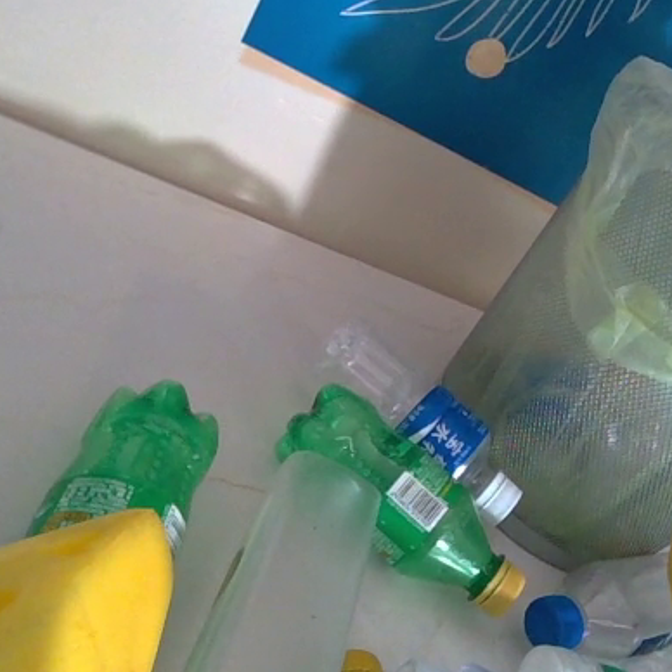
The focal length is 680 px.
Prompt: If the yellow-capped green bottle at (x=432, y=537) were knocked directly away from the blue cap at (x=555, y=619), would it slide toward the right or left edge of the picture?
Response: left

Prompt: Pulling the yellow cap at (x=497, y=598) toward the side edge of the photo it's farthest from: right or left?
Response: left

Prompt: Which gripper side, left or right, should face the yellow cap at (x=497, y=598) for a sideways push, as the camera sees it?
Response: right

Prompt: Suppose the image were accidentally flipped left-to-right. On which side of centre would the blue cap at (x=555, y=619) then be, left or right?
Response: left

